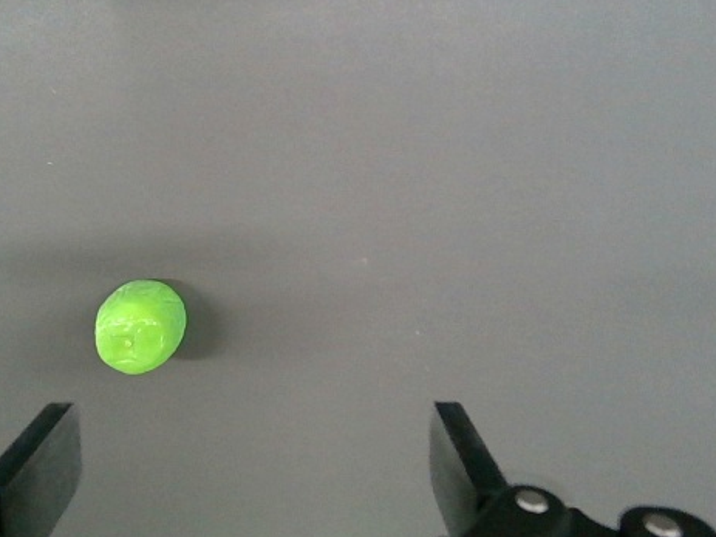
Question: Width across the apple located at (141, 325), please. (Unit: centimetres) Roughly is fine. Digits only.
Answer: 8

